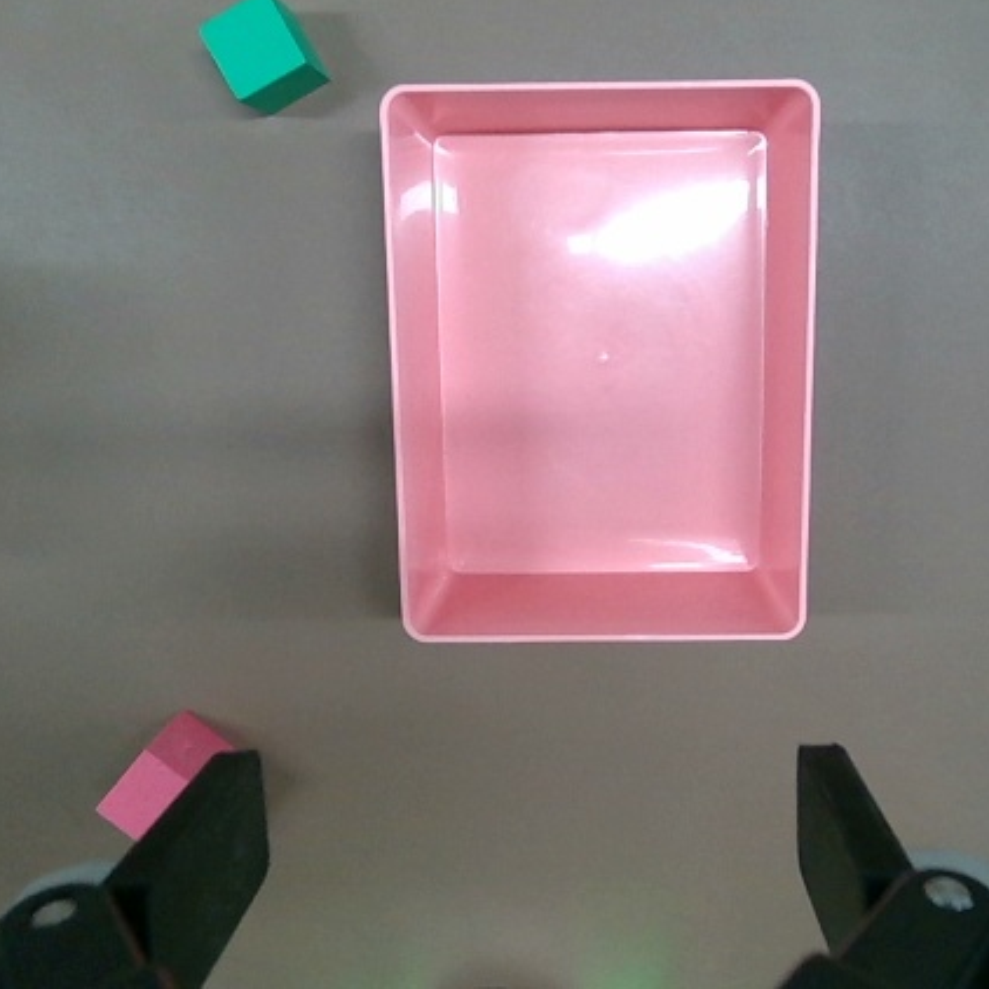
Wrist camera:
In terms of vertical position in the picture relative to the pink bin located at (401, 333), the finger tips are further down.
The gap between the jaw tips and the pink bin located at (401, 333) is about 15.6 in.
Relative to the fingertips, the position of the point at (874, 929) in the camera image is lower.
